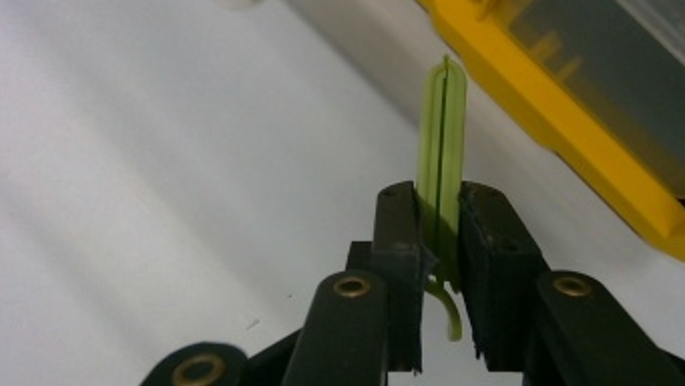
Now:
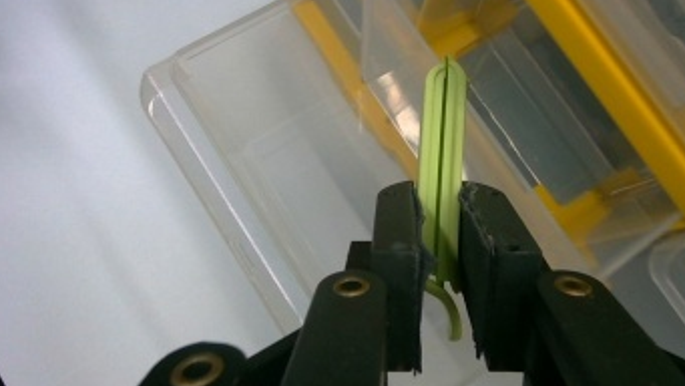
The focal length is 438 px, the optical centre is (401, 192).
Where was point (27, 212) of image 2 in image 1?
out of view
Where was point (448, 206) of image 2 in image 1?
moved
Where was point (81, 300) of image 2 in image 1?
out of view
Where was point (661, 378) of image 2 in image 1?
on the gripper
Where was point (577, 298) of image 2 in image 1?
on the gripper
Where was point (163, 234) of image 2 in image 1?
[2, 62]
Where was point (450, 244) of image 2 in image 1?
moved
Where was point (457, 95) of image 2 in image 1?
moved
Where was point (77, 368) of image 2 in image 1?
out of view
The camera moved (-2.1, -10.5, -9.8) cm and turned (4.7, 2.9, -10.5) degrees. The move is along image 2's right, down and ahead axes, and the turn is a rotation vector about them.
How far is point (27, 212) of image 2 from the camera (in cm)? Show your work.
Match in image 1: out of view, so can't triangulate
Estimated depth ≈ 28.3 cm
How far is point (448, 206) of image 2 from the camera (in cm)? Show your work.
Match in image 1: it moved, so can't triangulate
Estimated depth ≈ 9.0 cm
